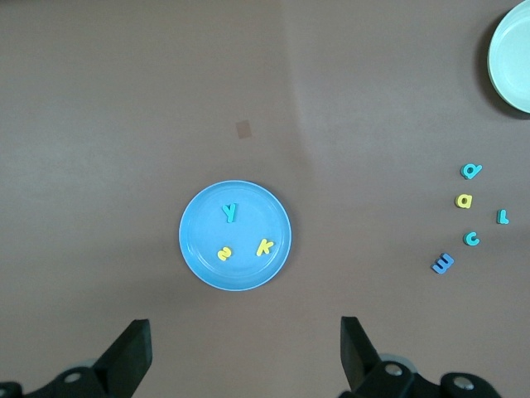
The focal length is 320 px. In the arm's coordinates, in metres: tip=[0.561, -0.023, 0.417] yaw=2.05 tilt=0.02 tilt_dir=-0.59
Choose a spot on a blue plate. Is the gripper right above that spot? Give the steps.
Blue plate: at (252, 215)
Going straight down, the gripper lands at: (265, 214)
Gap right in the image ≈ -0.022 m
Gap up in the image ≈ -0.001 m
Image right, in the arm's axes = (cos(yaw), sin(yaw)) = (cos(2.05), sin(2.05)) = (-0.461, 0.887)
Image up, in the arm's axes = (-sin(yaw), cos(yaw)) = (-0.887, -0.461)
Move = gap right × image right + gap up × image up = -0.022 × (-0.461, 0.887) + (-0.001) × (-0.887, -0.461) = (0.011, -0.019) m
Target = tip + move = (0.561, -0.023) + (0.011, -0.019) = (0.572, -0.042) m
Length of the move = √(0.011² + (-0.019)²) = 0.022 m
Lined up (within 0.02 m)? 0.022 ≥ 0.02, so no
